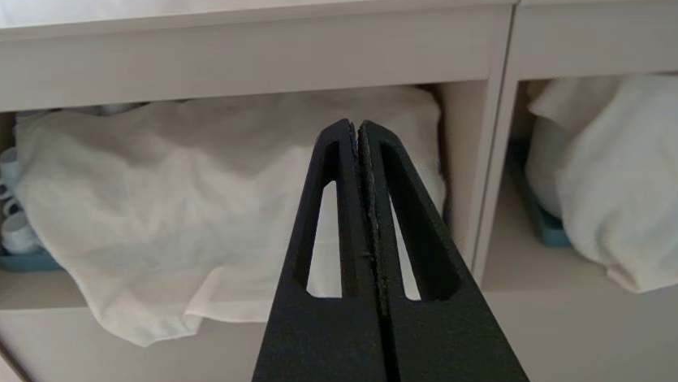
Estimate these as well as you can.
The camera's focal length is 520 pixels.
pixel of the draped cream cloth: 213,197
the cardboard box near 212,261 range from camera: Not in frame
